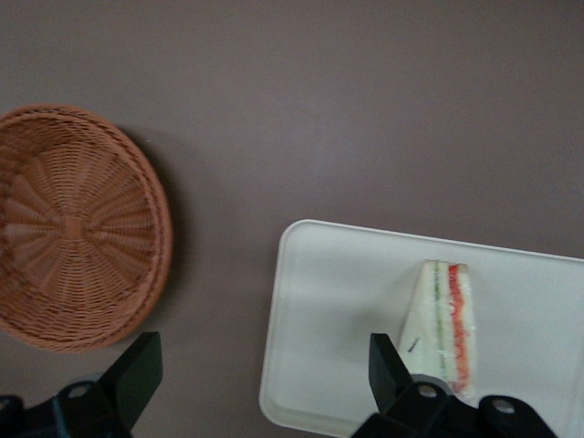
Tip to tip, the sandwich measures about 123 mm.
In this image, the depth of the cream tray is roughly 427 mm.
